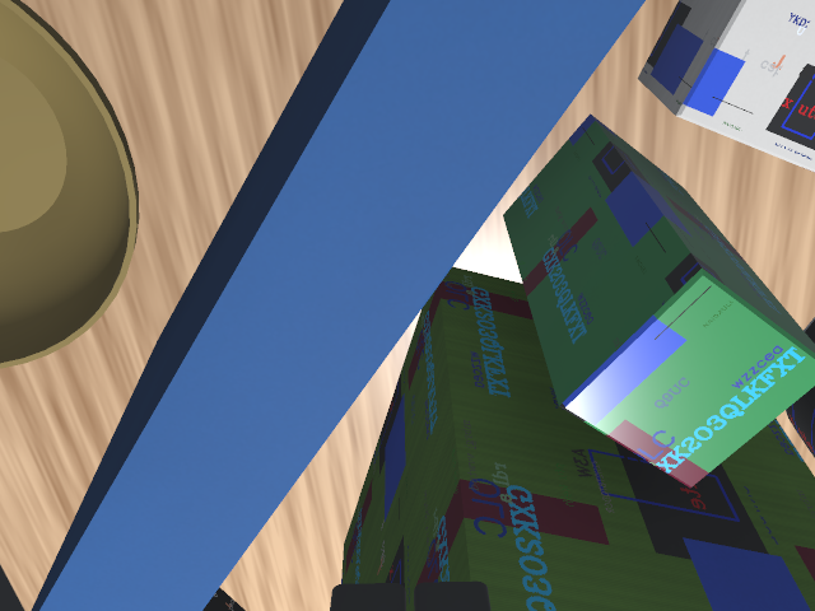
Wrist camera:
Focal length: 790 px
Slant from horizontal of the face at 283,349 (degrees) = 0
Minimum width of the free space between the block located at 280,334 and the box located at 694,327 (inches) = 1.8
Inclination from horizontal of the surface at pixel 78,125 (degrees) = 36
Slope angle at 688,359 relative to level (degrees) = 0
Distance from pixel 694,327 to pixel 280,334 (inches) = 3.2
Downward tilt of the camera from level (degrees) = 60
